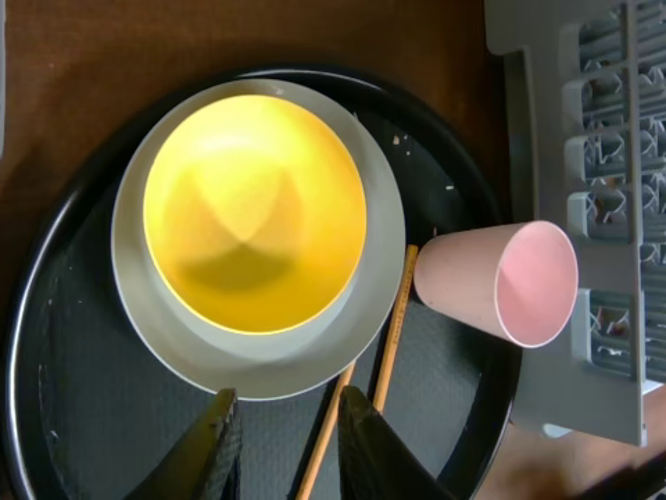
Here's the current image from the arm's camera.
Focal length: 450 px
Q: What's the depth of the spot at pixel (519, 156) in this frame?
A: 380 millimeters
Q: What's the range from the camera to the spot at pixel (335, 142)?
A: 245 millimeters
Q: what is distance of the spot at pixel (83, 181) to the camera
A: 212 millimeters
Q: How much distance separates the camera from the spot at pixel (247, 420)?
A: 277 millimeters
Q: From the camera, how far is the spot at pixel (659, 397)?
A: 547 millimeters
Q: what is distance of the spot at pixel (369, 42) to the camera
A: 322 millimeters
